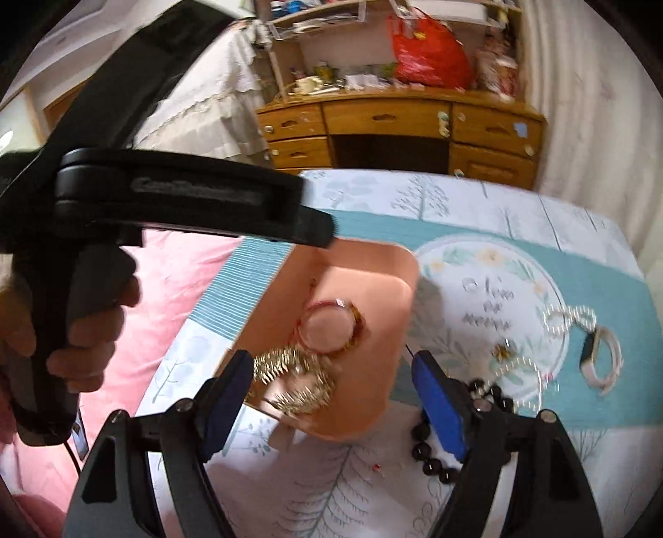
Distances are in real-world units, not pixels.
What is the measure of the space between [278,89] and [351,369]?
1401mm

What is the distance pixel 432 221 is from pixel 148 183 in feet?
1.048

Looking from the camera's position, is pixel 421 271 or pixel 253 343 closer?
pixel 253 343

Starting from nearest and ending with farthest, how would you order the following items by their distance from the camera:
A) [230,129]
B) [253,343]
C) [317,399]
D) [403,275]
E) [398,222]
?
[317,399]
[253,343]
[403,275]
[398,222]
[230,129]

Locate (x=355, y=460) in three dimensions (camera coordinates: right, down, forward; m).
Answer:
(0.018, 0.142, 0.150)

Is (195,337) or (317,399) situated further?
(195,337)

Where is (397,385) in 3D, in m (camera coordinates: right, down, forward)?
(0.054, 0.094, 0.186)

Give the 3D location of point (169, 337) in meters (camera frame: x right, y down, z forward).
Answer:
(-0.335, 0.135, 0.433)

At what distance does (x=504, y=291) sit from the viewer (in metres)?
0.220

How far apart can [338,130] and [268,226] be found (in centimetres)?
100.8

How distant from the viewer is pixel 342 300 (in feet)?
0.832

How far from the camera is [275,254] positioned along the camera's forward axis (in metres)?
0.327

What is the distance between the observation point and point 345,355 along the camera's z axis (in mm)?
212

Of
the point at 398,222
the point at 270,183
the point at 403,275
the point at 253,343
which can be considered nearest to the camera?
the point at 270,183

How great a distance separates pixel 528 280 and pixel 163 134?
1.841m

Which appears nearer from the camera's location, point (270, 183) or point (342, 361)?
point (270, 183)

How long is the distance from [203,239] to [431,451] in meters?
0.682

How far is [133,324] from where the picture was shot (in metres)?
0.473

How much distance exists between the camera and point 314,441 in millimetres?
166

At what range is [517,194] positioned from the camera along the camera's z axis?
325mm

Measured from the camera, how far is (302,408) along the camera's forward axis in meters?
0.180

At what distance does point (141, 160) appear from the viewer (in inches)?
1.86

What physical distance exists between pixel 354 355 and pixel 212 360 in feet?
0.493
